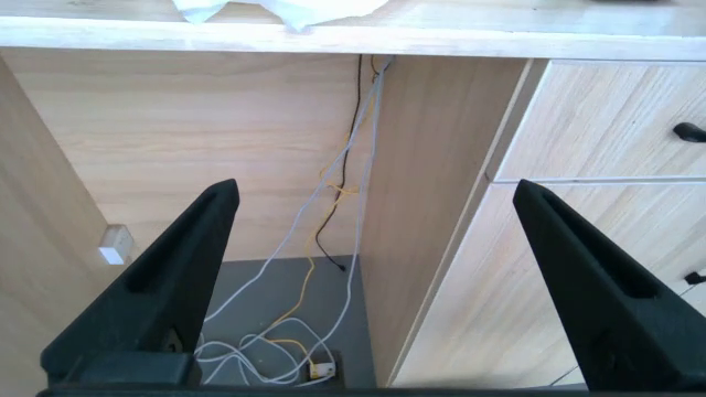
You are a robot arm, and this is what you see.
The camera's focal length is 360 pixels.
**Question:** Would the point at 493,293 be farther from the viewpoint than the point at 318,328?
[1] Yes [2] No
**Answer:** [2]

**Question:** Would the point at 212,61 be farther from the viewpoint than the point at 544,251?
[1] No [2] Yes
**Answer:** [2]

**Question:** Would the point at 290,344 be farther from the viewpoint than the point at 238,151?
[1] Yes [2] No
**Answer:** [1]

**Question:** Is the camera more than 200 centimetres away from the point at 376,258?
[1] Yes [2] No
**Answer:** [2]

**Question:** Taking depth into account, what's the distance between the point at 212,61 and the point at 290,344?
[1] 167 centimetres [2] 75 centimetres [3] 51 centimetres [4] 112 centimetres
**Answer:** [2]

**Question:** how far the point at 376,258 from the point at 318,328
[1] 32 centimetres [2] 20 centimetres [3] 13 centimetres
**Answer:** [1]

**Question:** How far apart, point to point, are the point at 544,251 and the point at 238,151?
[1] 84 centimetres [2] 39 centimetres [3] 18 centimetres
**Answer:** [1]

